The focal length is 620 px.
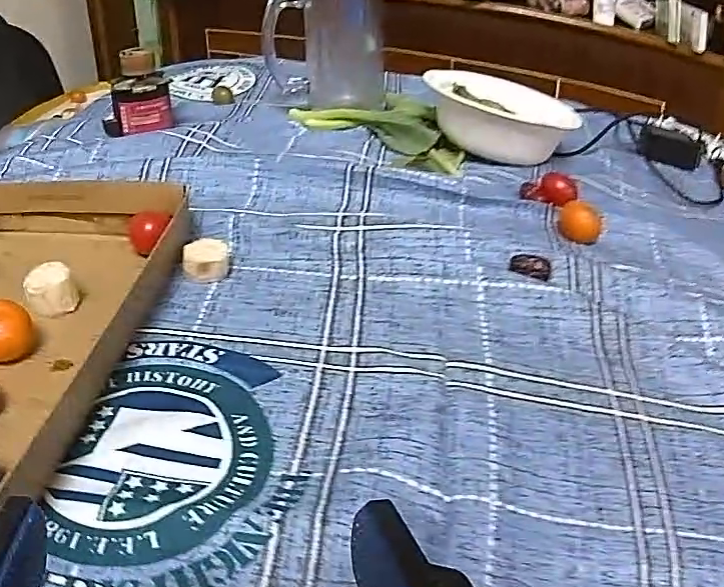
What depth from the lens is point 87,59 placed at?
1631 millimetres

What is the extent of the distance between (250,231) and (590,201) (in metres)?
0.290

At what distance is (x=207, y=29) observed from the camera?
1.289 meters

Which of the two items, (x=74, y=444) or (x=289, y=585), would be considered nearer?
(x=289, y=585)

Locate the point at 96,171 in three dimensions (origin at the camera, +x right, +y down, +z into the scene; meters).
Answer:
(-0.205, -0.101, 0.448)

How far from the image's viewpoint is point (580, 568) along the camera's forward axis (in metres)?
0.214

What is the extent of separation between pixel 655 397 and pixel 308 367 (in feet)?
0.615

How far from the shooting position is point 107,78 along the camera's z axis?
1.543 metres

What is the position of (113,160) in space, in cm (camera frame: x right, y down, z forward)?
(-20.8, -11.9, 49.1)

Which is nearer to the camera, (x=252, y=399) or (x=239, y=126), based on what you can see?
(x=252, y=399)

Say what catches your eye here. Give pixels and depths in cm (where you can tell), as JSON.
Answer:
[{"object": "white chunk", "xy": [206, 259], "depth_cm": 35.0}, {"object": "white bowl", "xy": [502, 116], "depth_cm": 48.9}, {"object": "cardboard tray", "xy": [106, 349], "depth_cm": 26.1}, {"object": "red jar", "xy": [141, 106], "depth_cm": 54.1}, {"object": "red tomato", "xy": [148, 231]}, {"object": "glass pitcher", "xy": [341, 44]}]

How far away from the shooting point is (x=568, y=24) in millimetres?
967

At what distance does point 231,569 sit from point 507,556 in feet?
0.343

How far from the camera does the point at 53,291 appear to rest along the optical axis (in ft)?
0.995

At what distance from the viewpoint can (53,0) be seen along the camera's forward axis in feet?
4.855

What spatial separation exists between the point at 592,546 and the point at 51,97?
1.487m

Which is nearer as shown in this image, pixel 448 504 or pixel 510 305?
pixel 448 504

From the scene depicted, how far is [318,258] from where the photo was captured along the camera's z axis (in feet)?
1.254
